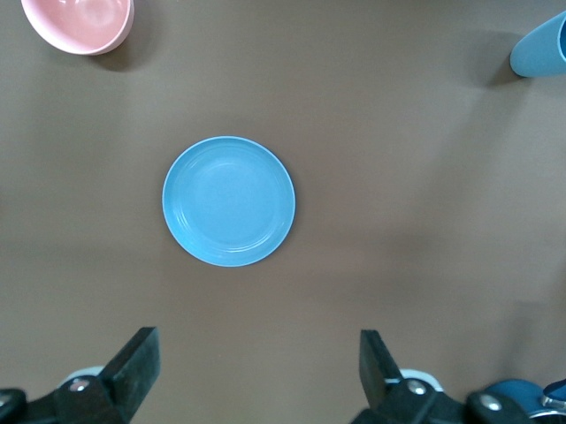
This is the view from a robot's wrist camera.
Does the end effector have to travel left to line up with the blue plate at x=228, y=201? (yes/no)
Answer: Yes.
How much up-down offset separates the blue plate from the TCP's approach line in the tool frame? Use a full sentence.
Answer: The up/down offset of the blue plate from the tool axis, in the end effector's frame, is 0.034 metres up.
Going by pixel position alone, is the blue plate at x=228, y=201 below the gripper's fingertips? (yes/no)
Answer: No.
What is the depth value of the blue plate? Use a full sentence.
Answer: The distance from the camera to the blue plate is 0.535 metres.
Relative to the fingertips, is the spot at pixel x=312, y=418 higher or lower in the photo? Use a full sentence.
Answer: The spot at pixel x=312, y=418 is lower in the photo.
